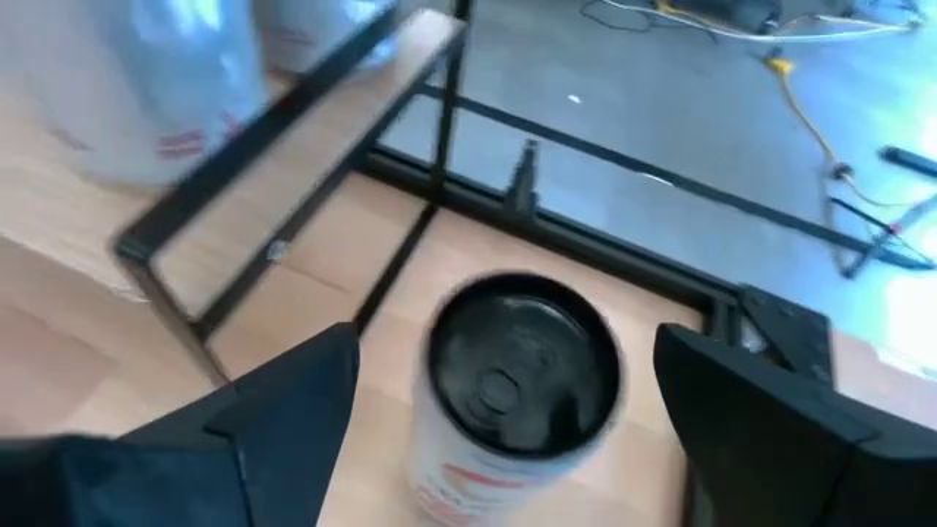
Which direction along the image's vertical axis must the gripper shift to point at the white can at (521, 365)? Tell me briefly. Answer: It has to go down to point at the white can at (521, 365).
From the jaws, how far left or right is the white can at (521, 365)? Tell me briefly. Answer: Best guess: 0.4 centimeters to the right.
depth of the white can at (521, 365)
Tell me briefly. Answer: It's 12.6 centimeters away.
